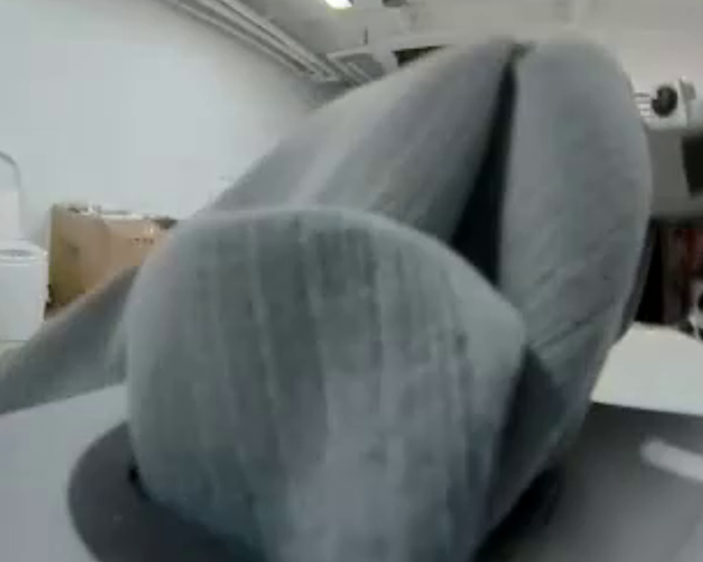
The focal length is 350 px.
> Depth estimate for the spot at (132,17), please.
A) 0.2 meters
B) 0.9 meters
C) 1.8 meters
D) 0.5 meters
C
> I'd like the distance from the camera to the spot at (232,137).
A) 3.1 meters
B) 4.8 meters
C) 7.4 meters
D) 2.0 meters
A
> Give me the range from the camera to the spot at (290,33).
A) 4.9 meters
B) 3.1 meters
B
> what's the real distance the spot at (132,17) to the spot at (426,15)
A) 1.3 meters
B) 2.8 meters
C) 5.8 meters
B
